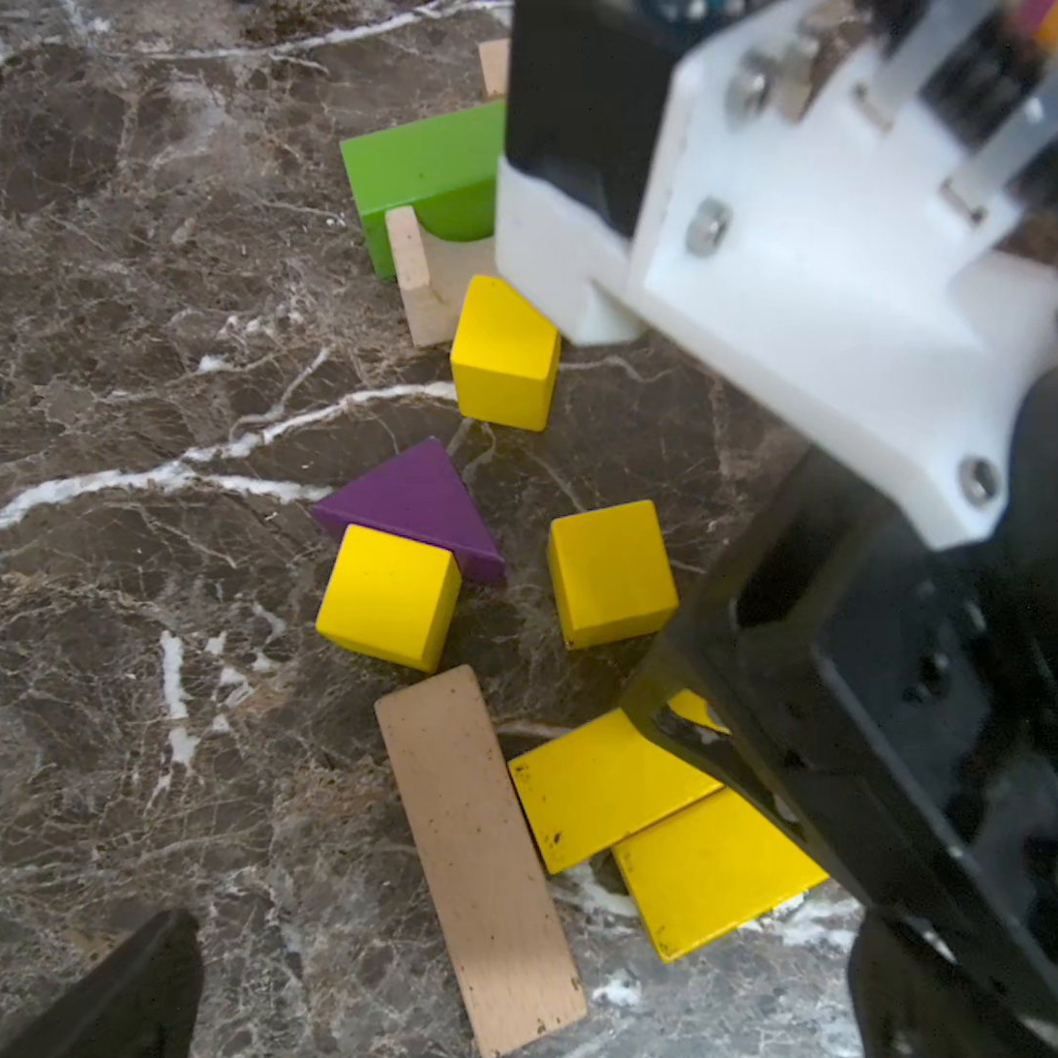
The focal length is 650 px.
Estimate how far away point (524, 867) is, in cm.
17.2
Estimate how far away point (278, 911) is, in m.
0.183
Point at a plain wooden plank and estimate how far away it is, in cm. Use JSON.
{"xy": [513, 961], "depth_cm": 16.7}
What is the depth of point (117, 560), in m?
0.210
